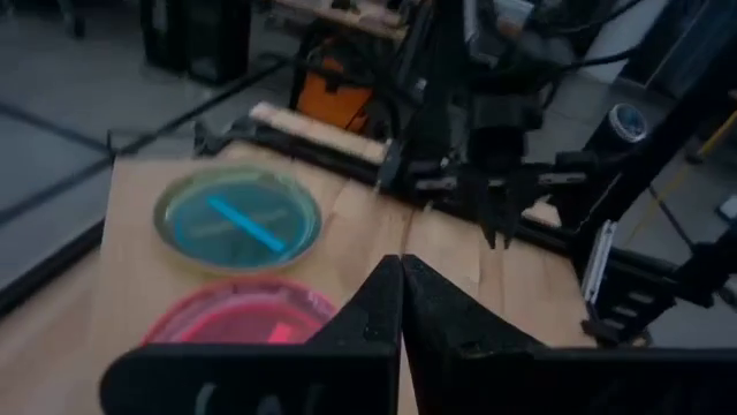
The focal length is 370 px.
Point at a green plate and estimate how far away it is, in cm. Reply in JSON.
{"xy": [236, 213], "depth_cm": 37.8}
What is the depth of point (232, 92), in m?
2.537
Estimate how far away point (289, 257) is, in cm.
34.4
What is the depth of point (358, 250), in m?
0.602
